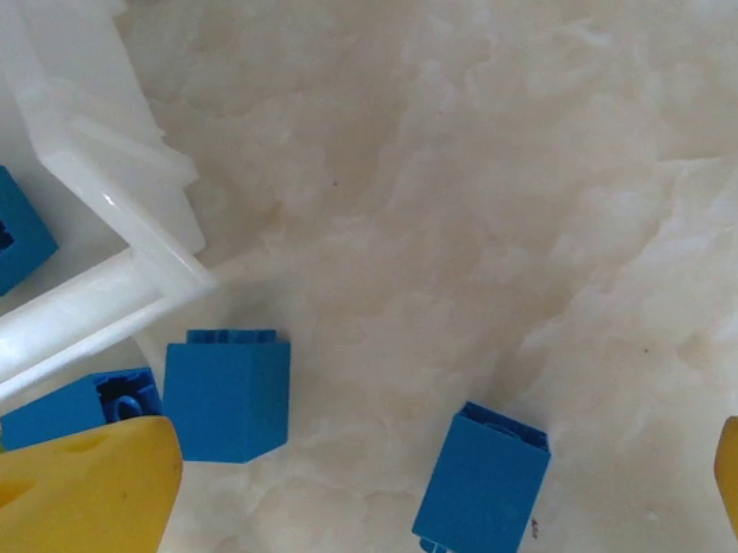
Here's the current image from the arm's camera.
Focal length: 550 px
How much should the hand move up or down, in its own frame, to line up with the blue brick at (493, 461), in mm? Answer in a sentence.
Shift 61 millimeters down.
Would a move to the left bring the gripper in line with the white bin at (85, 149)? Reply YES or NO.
YES.
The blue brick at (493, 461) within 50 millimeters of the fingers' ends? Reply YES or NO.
NO.
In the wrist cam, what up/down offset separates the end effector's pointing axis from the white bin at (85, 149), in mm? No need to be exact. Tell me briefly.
Approximately 28 millimeters up.
